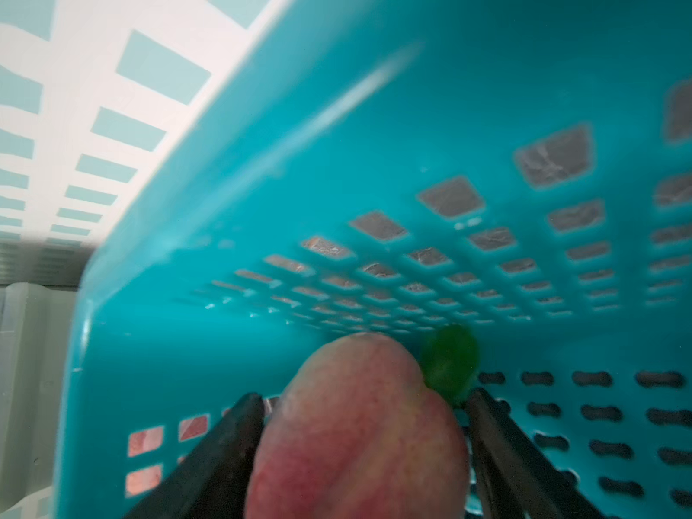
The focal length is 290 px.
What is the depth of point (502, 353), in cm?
10.8
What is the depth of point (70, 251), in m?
0.390
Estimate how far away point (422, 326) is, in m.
0.103
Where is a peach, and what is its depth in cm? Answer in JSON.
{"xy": [363, 451], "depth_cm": 7.3}
